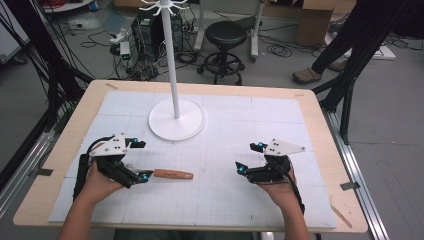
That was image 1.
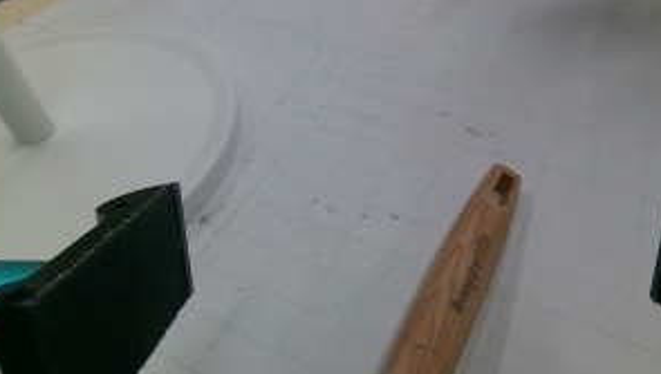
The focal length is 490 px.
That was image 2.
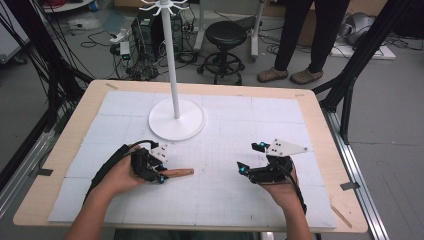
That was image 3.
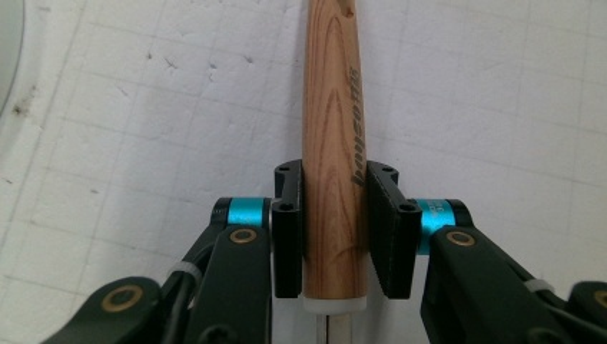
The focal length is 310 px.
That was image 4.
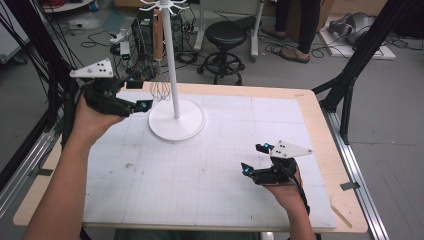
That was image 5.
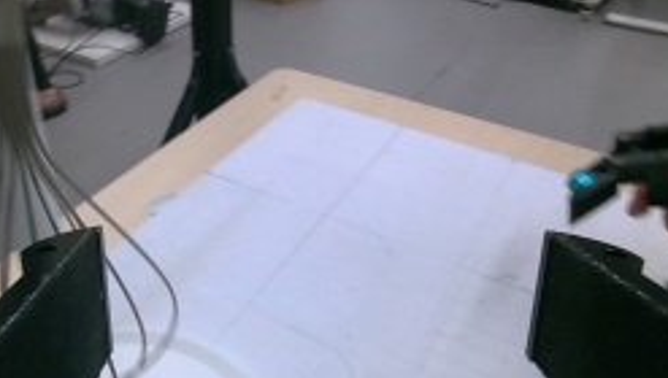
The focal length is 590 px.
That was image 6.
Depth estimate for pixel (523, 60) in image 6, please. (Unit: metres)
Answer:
2.671 meters or so.
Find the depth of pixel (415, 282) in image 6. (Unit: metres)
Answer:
About 0.483 meters.
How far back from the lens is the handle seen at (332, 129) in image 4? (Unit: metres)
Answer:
I'd estimate 0.083 meters.
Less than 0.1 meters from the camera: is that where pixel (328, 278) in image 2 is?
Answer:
no
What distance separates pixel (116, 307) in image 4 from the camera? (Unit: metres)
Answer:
About 0.049 meters from the camera.
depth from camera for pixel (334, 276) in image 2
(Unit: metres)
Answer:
Estimated at 0.206 meters.
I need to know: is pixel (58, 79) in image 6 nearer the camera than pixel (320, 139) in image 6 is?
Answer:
no
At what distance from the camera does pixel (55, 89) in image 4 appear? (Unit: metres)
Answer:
0.115 meters.
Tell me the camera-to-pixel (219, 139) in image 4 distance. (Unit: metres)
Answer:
Maybe 0.114 meters.
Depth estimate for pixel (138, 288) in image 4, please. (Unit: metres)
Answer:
Roughly 0.053 meters.
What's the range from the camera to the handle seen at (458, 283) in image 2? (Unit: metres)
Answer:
Roughly 0.176 meters from the viewpoint.
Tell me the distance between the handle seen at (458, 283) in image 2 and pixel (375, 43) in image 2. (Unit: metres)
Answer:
0.207 meters
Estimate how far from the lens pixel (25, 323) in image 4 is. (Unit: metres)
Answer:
Its depth is about 0.103 meters.
